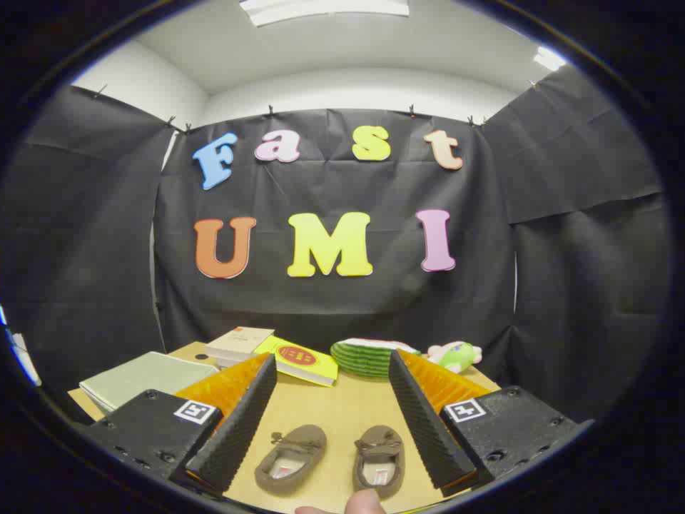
Input: Point (x=327, y=263) and point (x=332, y=402): distance, in centimeters? Roughly is fine. Say it as you would aloud.
Output: Sixty-five centimetres
Input: Distance of point (x=520, y=217) from the lens, in centimeters? Roughly is fine. Say it as you would aloud.
Output: Ninety-one centimetres
Input: How much distance lies between point (x=287, y=367) and point (x=315, y=173), point to point, in centimeters? Roughly is fine. Say it as you would aloud.
Output: Ninety-four centimetres
Input: What's the distance to point (x=377, y=144) from the camera position, in centimeters? Roughly is fine. Say it as you would aloud.
Output: One hundred six centimetres
